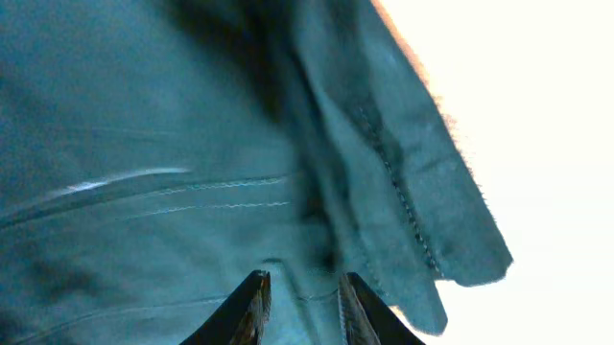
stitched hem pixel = column 393, row 172
